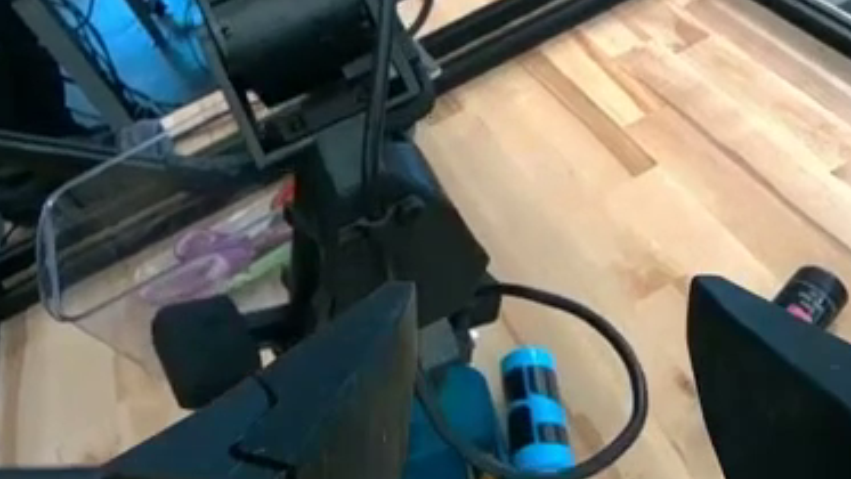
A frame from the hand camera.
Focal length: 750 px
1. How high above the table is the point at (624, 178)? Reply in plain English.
Its height is 0.0 centimeters.
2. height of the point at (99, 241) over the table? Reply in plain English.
It's 5.4 centimeters up.
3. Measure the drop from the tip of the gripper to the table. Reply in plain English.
The drop is 33.1 centimeters.
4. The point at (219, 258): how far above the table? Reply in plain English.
Its height is 5.9 centimeters.
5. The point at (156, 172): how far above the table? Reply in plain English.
It's 6.6 centimeters up.
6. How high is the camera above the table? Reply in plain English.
It's 42.3 centimeters up.
